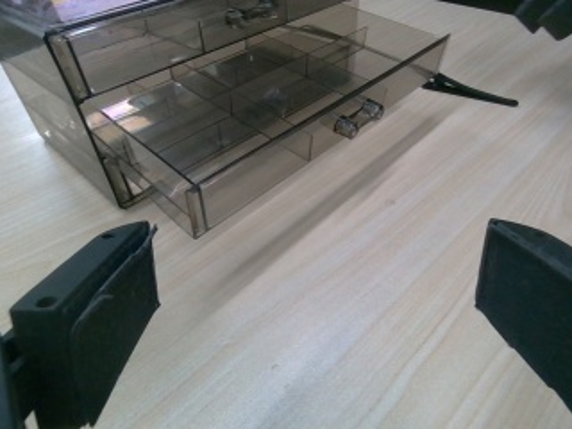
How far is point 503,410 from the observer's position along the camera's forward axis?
0.489 feet

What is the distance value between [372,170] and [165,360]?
6.70 inches

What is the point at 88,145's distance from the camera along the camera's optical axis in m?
0.208

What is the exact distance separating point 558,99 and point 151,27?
318 mm

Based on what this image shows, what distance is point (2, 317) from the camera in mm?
184

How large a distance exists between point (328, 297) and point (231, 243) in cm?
6.2

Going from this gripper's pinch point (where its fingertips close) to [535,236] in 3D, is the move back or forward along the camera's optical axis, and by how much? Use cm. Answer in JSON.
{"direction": "back", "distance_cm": 3.1}

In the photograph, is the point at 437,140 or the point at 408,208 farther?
the point at 437,140

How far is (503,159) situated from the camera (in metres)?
0.263

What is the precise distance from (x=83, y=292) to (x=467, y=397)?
0.150 meters

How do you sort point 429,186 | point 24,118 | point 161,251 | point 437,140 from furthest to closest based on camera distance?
point 24,118 > point 437,140 > point 429,186 > point 161,251

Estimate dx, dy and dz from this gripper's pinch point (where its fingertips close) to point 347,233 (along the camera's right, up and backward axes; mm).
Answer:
(27, -3, -105)

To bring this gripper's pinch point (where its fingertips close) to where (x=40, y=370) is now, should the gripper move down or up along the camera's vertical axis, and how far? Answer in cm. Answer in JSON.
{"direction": "down", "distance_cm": 1.8}

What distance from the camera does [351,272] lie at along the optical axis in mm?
199

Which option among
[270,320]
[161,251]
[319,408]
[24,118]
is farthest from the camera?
[24,118]

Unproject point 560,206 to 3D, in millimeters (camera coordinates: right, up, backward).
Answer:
(161, 5, -229)

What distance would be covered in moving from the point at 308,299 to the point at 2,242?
0.179 meters

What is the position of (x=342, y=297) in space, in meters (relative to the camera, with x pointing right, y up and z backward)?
(0.027, -0.040, -0.189)

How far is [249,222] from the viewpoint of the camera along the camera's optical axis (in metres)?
0.227

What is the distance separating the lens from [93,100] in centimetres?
19.3

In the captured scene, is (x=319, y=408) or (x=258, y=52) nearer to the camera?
(x=319, y=408)

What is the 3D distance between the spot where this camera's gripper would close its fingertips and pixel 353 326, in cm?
8.1

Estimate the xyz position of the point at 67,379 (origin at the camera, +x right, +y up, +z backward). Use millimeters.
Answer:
(-35, -27, -62)

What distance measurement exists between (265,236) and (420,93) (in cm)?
20.8

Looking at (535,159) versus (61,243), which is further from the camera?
(535,159)

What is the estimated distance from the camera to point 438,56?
274 mm

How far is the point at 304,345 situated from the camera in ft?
0.561
